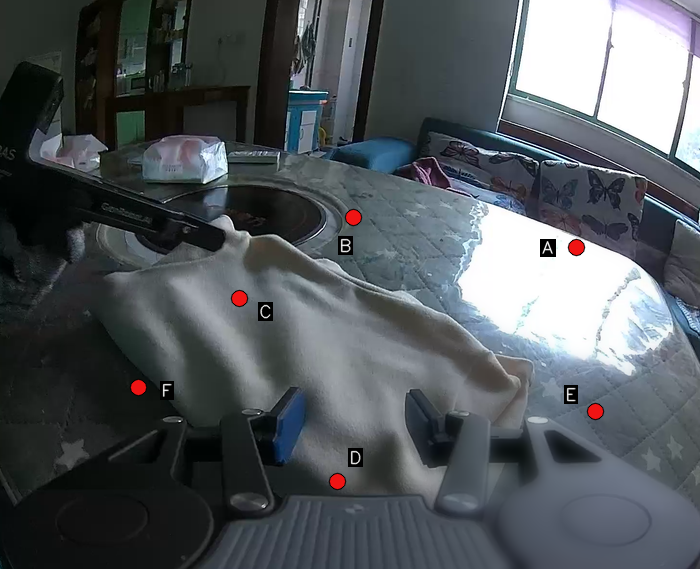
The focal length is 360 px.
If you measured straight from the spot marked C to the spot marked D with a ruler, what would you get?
About 14.2 centimeters apart.

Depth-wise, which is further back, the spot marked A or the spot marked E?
The spot marked A is deeper.

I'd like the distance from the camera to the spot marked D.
Depth: 14.7 centimeters.

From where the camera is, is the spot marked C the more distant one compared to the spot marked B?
No.

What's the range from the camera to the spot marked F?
Somewhere near 18.6 centimeters.

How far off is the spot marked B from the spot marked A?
~37.2 centimeters

